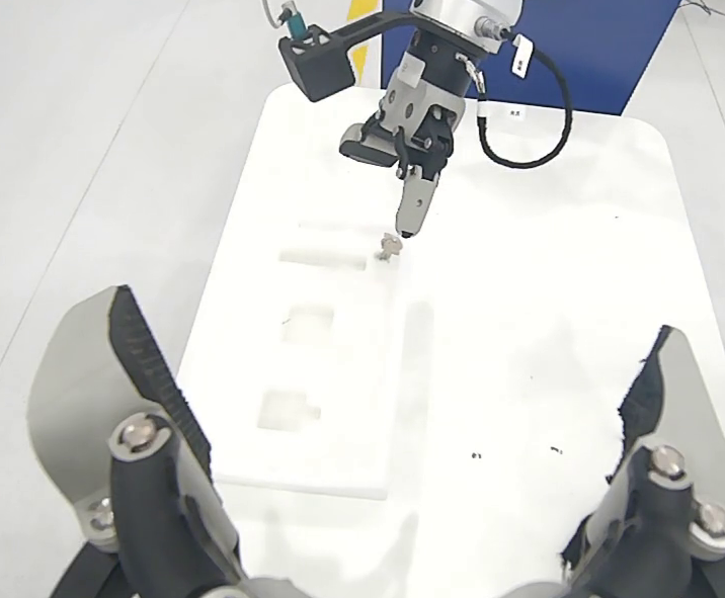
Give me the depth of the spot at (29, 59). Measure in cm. 174.6
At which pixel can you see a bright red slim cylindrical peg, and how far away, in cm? Not in frame
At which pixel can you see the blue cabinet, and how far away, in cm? (537, 14), 65.9 cm
